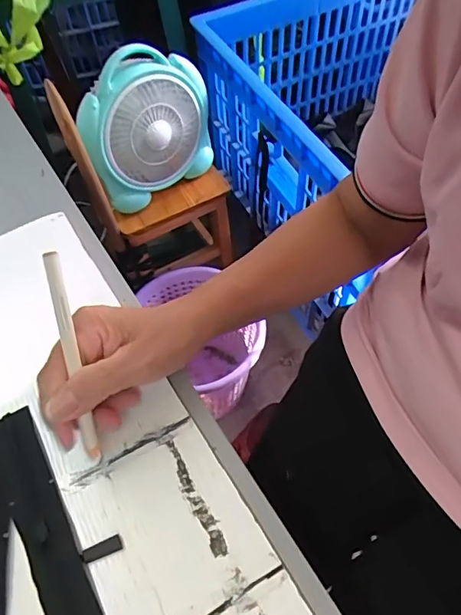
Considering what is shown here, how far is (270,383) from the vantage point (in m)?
1.16

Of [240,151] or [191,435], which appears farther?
[240,151]

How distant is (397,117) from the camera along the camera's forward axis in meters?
0.31

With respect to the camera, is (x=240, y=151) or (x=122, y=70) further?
(x=240, y=151)

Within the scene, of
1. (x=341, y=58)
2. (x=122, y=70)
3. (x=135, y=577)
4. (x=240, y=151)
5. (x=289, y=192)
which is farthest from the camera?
(x=341, y=58)

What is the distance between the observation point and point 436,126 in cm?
25.9

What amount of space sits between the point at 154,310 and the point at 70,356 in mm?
72

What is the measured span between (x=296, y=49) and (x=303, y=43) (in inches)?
0.77

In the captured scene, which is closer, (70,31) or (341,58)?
(341,58)

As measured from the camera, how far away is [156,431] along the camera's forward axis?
0.34m

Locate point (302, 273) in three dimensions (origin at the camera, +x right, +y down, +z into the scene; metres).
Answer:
(0.061, -0.029, 0.408)

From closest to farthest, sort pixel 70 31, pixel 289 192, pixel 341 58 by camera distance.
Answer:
pixel 289 192, pixel 341 58, pixel 70 31

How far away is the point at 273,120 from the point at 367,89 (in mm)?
559

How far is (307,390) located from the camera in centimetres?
56.7

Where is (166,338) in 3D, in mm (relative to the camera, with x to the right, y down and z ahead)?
(-43, 21, 322)

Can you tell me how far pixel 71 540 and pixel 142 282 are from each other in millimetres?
705

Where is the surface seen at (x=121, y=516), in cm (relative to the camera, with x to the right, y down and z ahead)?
(-7.1, 13.6, 31.4)

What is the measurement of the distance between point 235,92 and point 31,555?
2.802 ft

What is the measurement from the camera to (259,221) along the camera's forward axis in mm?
1024

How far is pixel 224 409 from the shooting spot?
1083 mm

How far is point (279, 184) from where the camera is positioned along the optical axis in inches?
36.21

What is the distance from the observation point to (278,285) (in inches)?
15.65

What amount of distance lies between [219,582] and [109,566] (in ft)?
0.23
